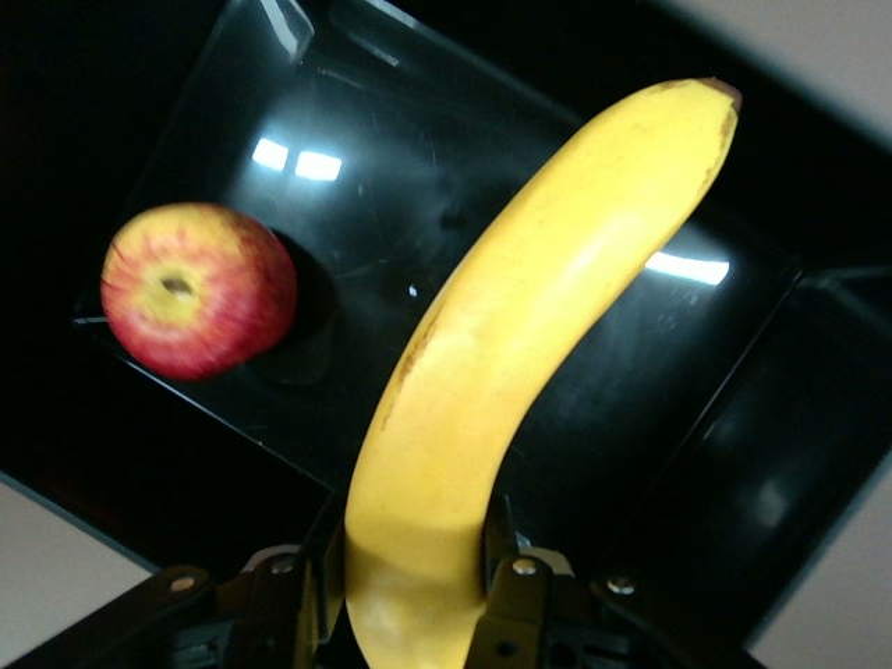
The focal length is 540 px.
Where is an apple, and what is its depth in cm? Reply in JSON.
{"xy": [200, 289], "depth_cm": 20.3}
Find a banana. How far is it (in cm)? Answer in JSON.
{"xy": [516, 377], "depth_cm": 11.8}
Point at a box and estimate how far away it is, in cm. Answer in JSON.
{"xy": [779, 460], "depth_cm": 19.9}
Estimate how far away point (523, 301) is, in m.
0.114
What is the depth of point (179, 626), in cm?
10.1
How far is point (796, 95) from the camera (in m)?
0.157
